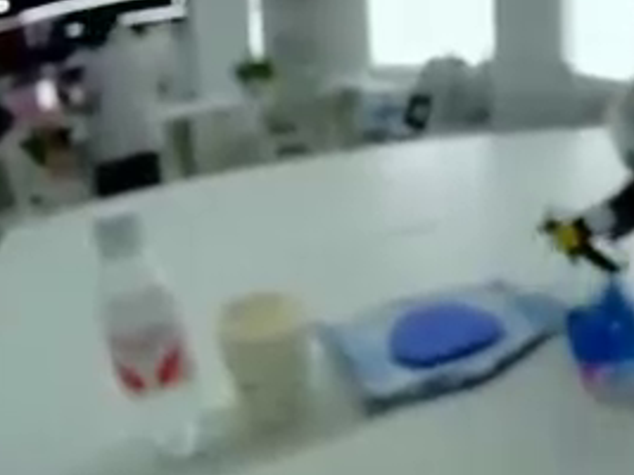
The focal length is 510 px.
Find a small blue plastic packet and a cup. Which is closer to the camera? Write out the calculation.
Small blue plastic packet: at (630, 359), depth ≈ 38.4 cm
Cup: at (264, 331), depth ≈ 33.4 cm
Compare the depths: 33.4 < 38.4
Answer: cup
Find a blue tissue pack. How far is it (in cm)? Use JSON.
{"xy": [423, 347], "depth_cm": 42.8}
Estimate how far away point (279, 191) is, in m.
0.949
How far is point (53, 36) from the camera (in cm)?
235.1
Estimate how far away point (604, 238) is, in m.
0.436
